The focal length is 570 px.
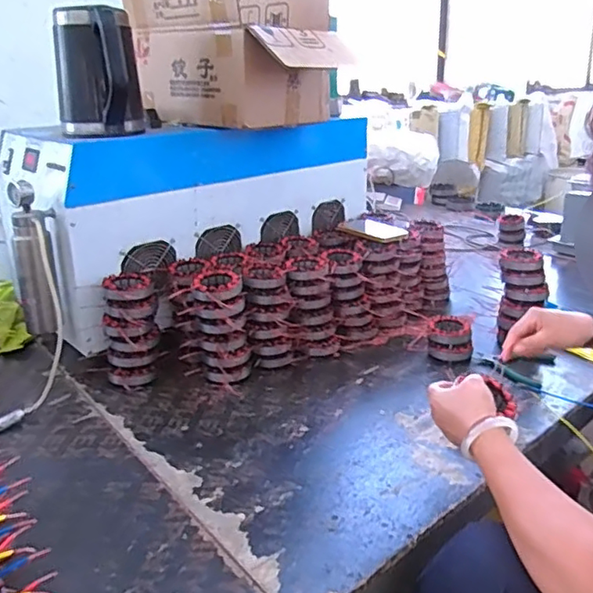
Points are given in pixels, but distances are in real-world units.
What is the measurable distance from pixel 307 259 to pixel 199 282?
24.8 cm

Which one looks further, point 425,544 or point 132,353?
point 132,353

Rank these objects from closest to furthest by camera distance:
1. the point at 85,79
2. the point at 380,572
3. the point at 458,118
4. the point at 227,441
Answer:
1. the point at 380,572
2. the point at 227,441
3. the point at 85,79
4. the point at 458,118

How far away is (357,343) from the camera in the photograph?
3.839 ft

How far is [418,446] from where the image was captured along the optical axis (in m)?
0.867

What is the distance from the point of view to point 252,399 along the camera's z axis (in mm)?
1004

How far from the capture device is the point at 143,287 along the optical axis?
103.1cm

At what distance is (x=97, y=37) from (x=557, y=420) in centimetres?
96.8

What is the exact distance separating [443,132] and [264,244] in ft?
5.696

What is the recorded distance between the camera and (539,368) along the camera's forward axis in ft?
3.488

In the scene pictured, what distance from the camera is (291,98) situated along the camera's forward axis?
1.104m

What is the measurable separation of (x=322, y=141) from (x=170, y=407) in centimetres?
68.5

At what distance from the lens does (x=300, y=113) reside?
1.134 meters

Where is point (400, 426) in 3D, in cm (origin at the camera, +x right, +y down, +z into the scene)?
(16.3, 20.0, 91.8)

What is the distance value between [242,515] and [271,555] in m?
0.073

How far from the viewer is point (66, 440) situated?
35.85 inches

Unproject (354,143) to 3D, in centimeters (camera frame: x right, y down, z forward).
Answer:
(14.3, -37.8, 137.1)

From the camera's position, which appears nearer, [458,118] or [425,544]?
[425,544]

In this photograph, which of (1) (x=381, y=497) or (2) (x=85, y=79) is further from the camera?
(2) (x=85, y=79)

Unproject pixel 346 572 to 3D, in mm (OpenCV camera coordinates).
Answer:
(56, 298, 662)

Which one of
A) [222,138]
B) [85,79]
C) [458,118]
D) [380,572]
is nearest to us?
[380,572]

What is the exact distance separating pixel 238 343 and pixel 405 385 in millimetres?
307

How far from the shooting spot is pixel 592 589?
1.686 ft
